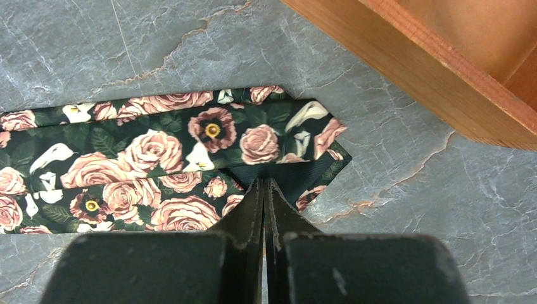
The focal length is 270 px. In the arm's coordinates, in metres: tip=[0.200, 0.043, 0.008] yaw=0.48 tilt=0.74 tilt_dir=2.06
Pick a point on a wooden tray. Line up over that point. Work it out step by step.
Wooden tray: at (452, 49)
Spot straight below the gripper: (264, 181)
Offset right in the picture: about 0.067 m
Offset up in the picture: about 0.061 m
Picture right, in the arm's axes = (cos(yaw), sin(yaw)) = (cos(0.48), sin(0.48)) = (0.887, 0.462)
Picture up, in the arm's axes = (-sin(yaw), cos(yaw)) = (-0.462, 0.887)
Move = offset right * picture right + offset up * picture up = 0.067 * (0.887, 0.462) + 0.061 * (-0.462, 0.887) = (0.031, 0.085) m
Goal = tip + move = (0.200, 0.043) + (0.031, 0.085) = (0.231, 0.128) m
Length of the move = sqrt(0.031^2 + 0.085^2) = 0.090 m
Lined up already (within 0.02 m)? 0.090 >= 0.02, so no
